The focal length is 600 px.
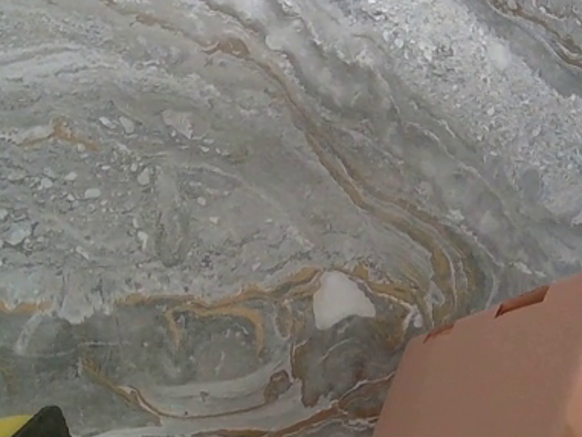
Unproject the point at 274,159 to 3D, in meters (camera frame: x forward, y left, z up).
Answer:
(0.198, 0.005, 0.019)

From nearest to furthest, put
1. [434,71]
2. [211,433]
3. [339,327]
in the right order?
[211,433] → [339,327] → [434,71]

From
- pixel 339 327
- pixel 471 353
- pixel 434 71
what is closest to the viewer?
pixel 471 353

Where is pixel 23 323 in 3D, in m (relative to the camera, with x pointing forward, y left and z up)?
(0.161, 0.071, -0.028)

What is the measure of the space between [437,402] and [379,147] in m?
0.099

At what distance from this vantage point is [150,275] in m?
0.175

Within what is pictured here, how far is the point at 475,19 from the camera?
245 mm

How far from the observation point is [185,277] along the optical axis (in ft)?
0.586

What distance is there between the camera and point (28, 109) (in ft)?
0.574

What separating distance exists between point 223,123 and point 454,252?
0.093 m

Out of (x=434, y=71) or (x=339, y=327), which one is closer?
(x=339, y=327)

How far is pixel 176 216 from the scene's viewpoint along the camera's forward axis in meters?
0.182

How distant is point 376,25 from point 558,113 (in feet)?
0.289

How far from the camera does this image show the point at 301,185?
0.199m

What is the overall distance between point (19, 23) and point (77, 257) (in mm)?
72

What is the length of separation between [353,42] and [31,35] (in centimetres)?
10.8

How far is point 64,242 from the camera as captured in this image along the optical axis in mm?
170

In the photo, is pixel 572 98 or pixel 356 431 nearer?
pixel 356 431

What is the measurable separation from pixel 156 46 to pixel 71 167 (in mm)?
49

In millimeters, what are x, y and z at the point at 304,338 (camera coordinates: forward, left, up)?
(186, -4, -37)

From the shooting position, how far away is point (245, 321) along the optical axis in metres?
0.181

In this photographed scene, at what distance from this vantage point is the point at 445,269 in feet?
0.689

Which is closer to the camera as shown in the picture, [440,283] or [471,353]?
[471,353]
